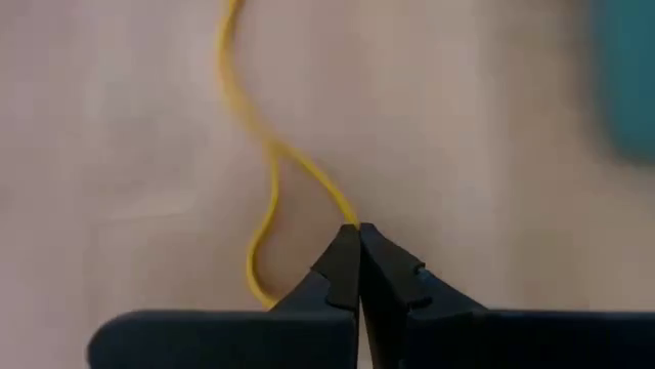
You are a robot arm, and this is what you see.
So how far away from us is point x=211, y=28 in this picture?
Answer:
11.4 centimeters.
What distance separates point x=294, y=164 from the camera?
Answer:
11.5 centimeters.
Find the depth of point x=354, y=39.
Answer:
11.9 centimeters.
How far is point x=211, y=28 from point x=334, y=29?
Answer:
4.3 centimeters.
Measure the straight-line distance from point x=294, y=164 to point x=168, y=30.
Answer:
6.3 centimeters.
